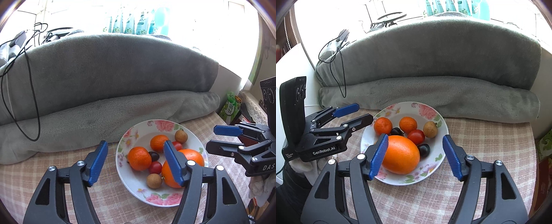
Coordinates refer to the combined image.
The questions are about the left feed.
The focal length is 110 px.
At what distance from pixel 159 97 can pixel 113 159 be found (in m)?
0.165

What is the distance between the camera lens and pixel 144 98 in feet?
0.733

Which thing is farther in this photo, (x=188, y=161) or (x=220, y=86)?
(x=220, y=86)

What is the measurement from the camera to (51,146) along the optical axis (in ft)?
0.492

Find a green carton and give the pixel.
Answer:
[230,108]

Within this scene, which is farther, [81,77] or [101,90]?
[101,90]

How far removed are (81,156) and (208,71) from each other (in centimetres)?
42.5

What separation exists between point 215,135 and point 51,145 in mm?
422

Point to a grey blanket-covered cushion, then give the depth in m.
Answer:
(103, 77), 0.176 m

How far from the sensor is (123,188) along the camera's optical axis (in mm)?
149

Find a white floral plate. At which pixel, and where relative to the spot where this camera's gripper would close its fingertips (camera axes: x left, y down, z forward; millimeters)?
(138, 193), offset (-4, 77, -9)

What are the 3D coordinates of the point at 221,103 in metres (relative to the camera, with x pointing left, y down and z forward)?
(-0.559, -0.073, 0.529)

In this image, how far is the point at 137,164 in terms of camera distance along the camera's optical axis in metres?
0.152

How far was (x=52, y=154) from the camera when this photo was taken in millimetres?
164

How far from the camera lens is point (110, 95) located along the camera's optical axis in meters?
0.206

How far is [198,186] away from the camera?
1.91 inches

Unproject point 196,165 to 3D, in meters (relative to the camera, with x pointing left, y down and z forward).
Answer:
(-0.050, 0.042, 0.070)

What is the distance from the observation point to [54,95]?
0.494 ft

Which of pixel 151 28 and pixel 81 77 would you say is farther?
pixel 151 28

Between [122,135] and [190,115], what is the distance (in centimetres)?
20.2
